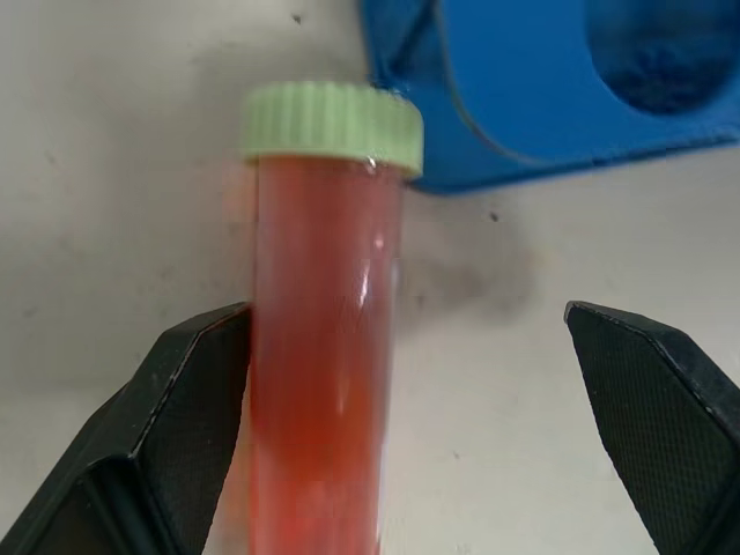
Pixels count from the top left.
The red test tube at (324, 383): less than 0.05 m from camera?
Nope.
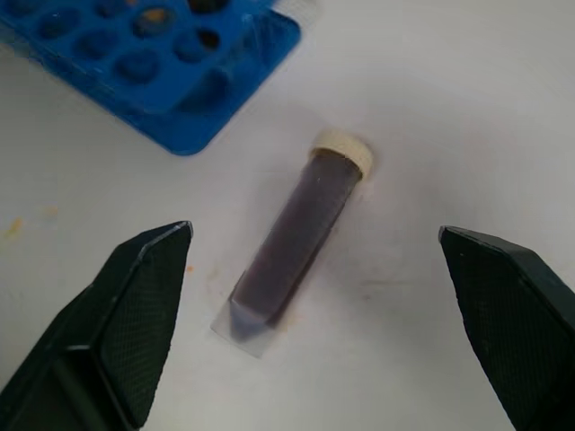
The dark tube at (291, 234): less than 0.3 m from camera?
Yep.
